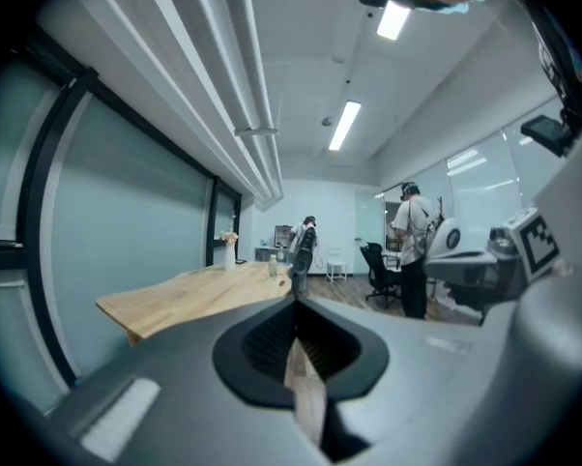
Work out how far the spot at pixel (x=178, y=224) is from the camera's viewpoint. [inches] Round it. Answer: 47 inches.
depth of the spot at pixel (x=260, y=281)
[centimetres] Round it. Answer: 92 centimetres.
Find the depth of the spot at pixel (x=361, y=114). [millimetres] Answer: 2160 millimetres.
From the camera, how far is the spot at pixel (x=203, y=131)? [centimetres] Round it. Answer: 93 centimetres.
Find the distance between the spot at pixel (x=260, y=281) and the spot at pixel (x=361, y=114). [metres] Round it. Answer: 3.26 metres.
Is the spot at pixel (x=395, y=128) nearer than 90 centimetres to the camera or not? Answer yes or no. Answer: No.
